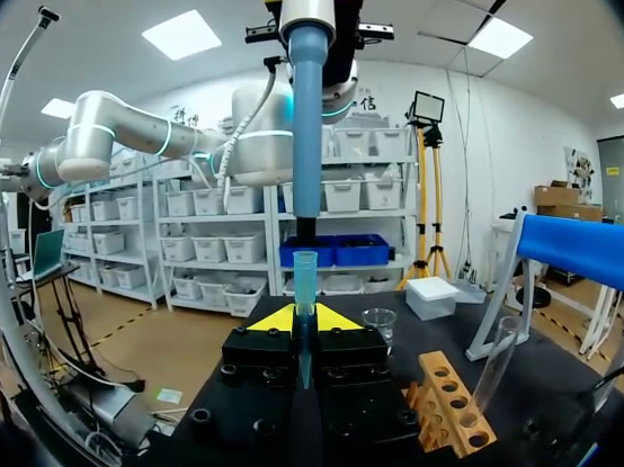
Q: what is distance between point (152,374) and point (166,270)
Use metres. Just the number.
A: 1.22
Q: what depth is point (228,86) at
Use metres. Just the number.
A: 2.25
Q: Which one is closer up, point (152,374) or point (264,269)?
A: point (152,374)
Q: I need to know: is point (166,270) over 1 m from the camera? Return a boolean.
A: true
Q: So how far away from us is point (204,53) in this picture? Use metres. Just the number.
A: 1.74
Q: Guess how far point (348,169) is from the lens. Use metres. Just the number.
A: 2.15
